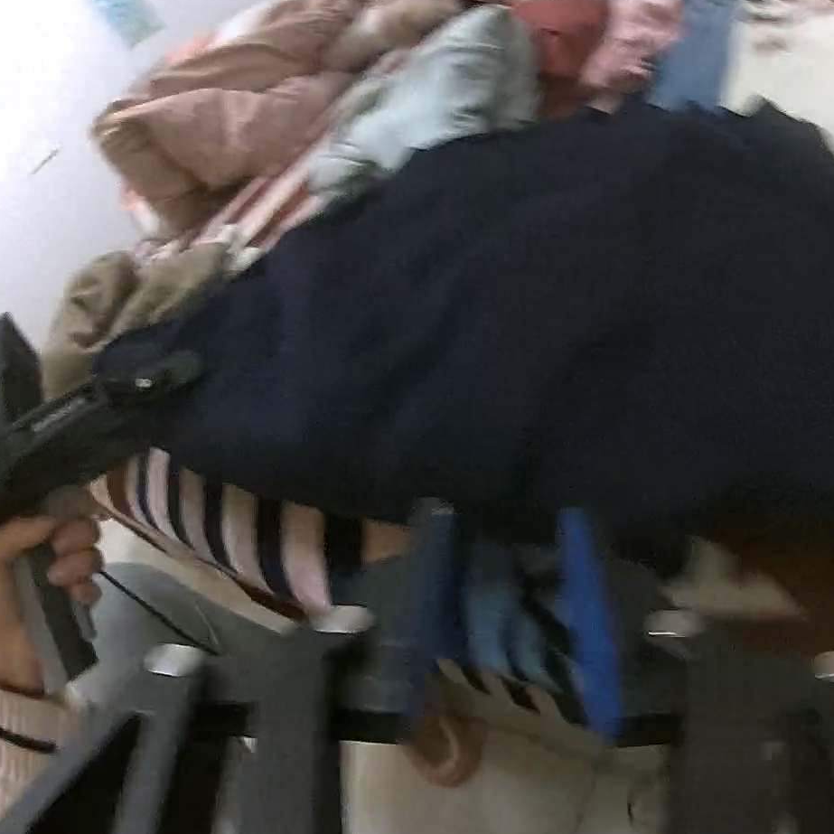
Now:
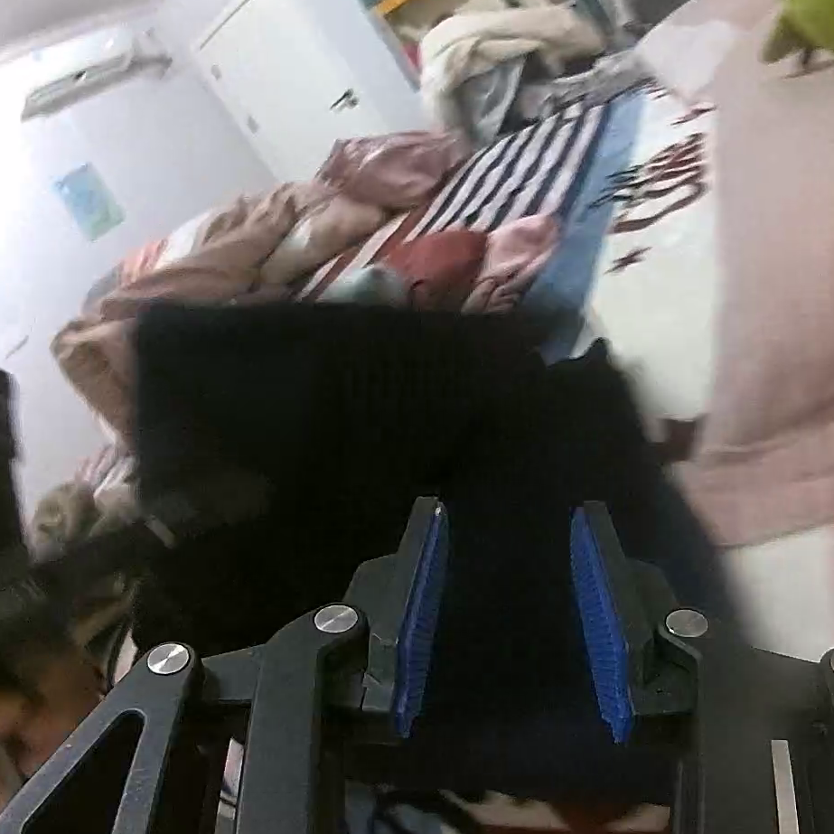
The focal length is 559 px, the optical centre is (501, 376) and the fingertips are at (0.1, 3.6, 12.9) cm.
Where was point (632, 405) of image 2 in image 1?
[832, 155]
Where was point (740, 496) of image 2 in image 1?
out of view
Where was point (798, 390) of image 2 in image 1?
out of view
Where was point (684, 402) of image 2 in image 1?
out of view
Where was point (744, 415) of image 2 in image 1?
out of view
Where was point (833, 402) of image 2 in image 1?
out of view
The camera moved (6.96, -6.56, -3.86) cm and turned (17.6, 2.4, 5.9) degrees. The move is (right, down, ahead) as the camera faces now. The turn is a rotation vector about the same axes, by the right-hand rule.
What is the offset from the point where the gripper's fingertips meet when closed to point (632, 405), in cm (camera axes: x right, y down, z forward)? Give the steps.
In image 1: (832, 155)
Lens distortion: too large to triangulate
Depth by eye ~ 30.5 cm
Right of the camera ~ 7.3 cm
Down from the camera ~ 1.6 cm
From the fingertips = (right, down, depth) - fingertips = (7.3, 1.6, 30.5) - (0.1, 3.6, 12.9) = (7.2, -2.0, 17.6) cm
If I closed now, would that point be between the fingertips? no
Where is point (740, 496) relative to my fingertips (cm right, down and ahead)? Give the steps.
In image 1: out of view, so can't triangulate
Depth by eye ~ 21.0 cm
Right of the camera ~ 9.8 cm
Down from the camera ~ 4.9 cm
From the fingertips = (right, down, depth) - fingertips = (9.8, 4.9, 21.0) - (0.1, 3.6, 12.9) = (9.7, 1.3, 8.1) cm
If I closed now, would that point be between the fingertips? no
